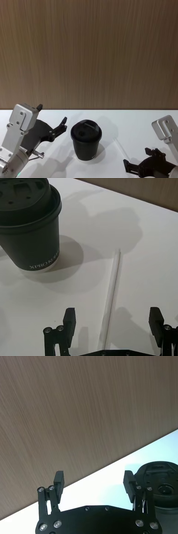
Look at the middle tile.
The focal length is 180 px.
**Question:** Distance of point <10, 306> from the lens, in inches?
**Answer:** about 8.9 in

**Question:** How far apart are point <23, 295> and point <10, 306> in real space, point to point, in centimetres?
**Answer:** about 2.0 cm

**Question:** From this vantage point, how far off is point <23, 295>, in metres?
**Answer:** about 0.235 m

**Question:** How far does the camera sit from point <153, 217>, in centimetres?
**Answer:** about 33.6 cm

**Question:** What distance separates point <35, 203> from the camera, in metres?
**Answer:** about 0.174 m

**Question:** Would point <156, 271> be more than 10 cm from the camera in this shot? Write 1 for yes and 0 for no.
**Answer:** 1

